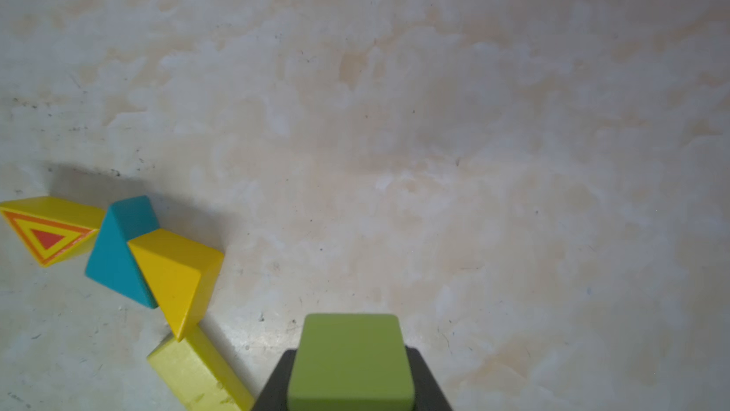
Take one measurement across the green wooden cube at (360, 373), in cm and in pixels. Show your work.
True span ~ 2.9 cm
Endpoints: (290, 373), (412, 373)
Span in pixels = 412 - 290 = 122 px
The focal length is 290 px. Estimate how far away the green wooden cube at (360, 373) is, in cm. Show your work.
Depth = focal length * true span / span in pixels = 290 * 2.9 / 122 = 6.9 cm
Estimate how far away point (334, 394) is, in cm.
6.6
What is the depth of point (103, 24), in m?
0.174
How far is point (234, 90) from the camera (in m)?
0.177
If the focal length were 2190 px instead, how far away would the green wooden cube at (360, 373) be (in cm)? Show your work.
Depth = focal length * true span / span in pixels = 2190 * 2.9 / 122 = 52.1 cm
